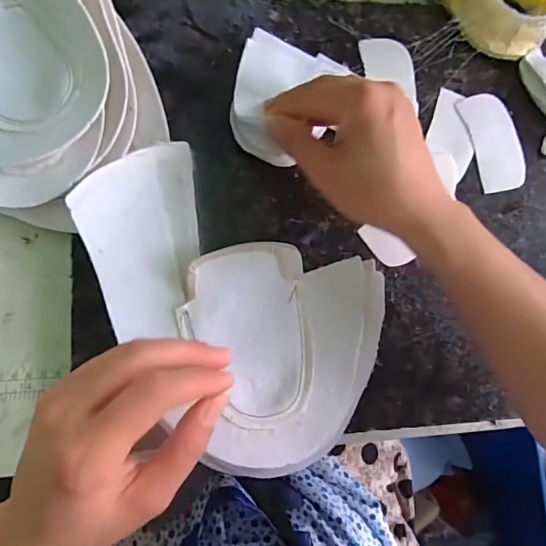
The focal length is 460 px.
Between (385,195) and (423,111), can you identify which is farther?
(423,111)

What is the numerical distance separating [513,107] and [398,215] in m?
0.214

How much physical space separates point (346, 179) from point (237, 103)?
0.378 ft

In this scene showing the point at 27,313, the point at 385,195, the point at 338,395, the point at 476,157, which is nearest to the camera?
the point at 385,195

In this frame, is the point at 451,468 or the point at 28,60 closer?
the point at 28,60

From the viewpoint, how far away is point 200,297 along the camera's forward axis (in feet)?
1.024

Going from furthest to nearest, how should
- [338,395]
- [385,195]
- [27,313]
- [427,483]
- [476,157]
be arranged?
1. [427,483]
2. [476,157]
3. [27,313]
4. [338,395]
5. [385,195]

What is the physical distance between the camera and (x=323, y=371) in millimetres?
312

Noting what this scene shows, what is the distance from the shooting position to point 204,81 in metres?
0.365

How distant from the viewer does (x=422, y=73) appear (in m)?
0.388

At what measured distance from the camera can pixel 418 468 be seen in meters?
0.799

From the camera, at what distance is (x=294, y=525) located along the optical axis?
41.0 cm

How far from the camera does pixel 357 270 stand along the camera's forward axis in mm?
330

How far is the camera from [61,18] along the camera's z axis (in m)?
0.313

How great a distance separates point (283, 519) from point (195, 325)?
221mm

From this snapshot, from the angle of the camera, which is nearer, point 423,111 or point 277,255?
point 277,255

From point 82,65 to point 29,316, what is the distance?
18.4 cm

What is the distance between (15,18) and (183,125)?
0.136m

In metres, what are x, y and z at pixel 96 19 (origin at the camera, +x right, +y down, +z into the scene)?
(-0.117, -0.169, 0.303)

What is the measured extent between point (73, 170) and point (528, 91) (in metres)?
0.380

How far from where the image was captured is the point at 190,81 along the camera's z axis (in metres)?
0.363

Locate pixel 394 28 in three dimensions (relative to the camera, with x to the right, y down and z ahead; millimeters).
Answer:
(104, -210, 391)

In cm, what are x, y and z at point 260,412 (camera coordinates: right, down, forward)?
(-0.8, 9.2, 29.9)
